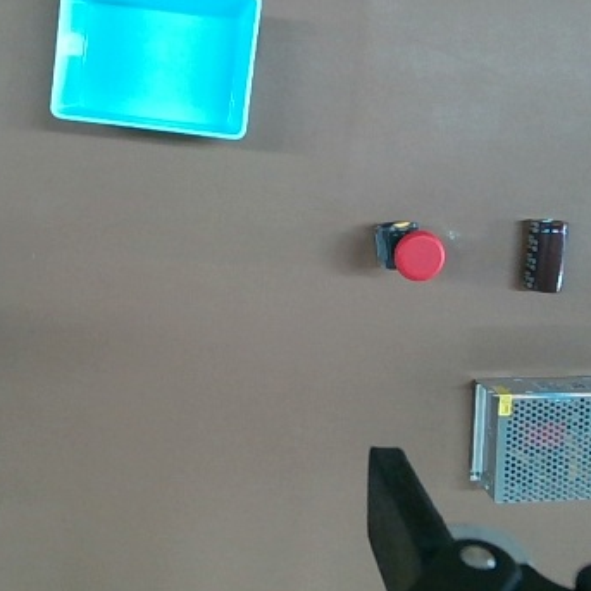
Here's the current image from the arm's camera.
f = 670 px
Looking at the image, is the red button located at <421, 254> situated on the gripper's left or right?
Right

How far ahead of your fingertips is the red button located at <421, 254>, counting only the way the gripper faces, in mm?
Approx. 338 millimetres

